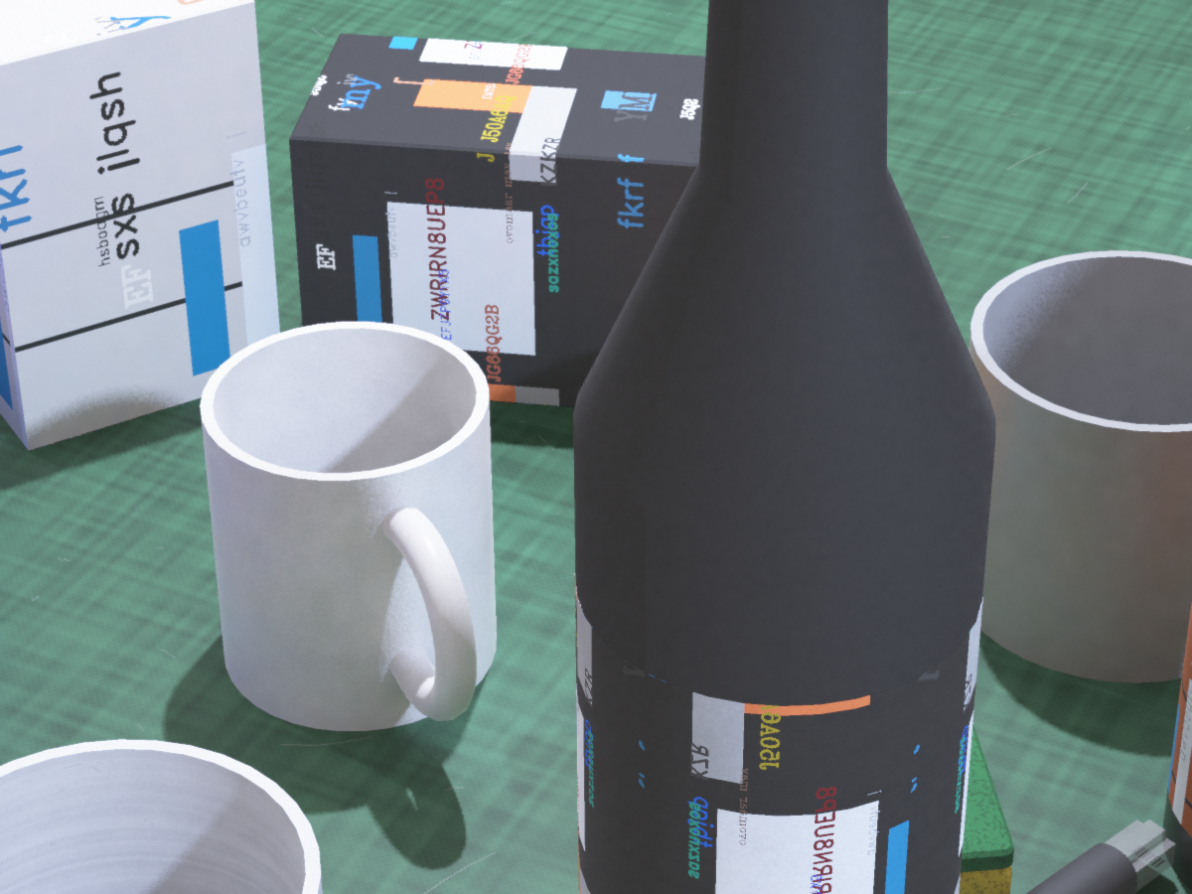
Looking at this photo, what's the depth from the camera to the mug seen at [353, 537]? approximately 73.1 centimeters
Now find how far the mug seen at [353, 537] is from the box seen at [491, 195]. approximately 15.2 centimeters
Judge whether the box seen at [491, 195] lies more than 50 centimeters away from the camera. yep
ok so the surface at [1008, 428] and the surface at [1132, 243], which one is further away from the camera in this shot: the surface at [1132, 243]
